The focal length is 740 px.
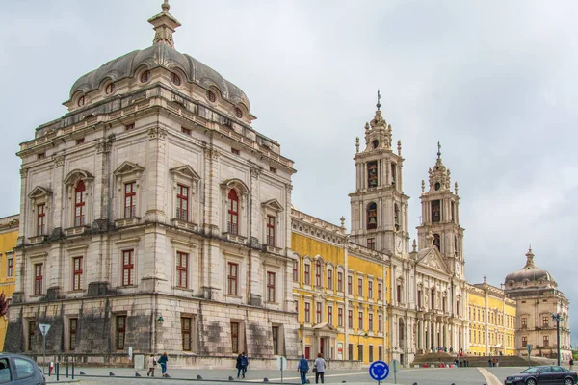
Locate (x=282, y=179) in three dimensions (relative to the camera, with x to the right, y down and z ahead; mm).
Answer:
(-429, -890, 50812)

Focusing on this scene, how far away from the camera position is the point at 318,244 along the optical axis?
61000mm

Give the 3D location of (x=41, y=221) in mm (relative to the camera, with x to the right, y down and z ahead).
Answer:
(-15281, 1817, 45906)

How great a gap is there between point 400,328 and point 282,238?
107ft

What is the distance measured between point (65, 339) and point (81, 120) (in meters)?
12.8

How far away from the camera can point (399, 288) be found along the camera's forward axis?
78688 mm

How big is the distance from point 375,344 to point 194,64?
35.9m

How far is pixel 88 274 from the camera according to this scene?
41625 millimetres

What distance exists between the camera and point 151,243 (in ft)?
129

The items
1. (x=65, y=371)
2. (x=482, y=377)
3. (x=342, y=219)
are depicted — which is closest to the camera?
(x=65, y=371)

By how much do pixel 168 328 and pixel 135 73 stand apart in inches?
643

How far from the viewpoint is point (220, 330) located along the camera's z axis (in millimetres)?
42531

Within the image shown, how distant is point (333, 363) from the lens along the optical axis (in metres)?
53.9

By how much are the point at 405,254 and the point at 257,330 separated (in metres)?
37.3

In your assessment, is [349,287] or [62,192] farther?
[349,287]

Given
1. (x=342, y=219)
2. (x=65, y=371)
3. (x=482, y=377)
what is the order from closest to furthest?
(x=65, y=371) < (x=482, y=377) < (x=342, y=219)

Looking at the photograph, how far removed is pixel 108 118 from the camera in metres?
43.1

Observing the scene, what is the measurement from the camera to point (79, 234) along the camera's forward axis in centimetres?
4244

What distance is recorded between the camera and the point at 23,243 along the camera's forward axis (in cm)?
4606

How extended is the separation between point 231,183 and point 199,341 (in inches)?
393

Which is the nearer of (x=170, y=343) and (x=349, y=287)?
(x=170, y=343)

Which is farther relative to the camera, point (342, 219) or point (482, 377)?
point (342, 219)

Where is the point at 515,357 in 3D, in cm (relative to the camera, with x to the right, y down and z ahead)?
(2311, 1683, 7562)
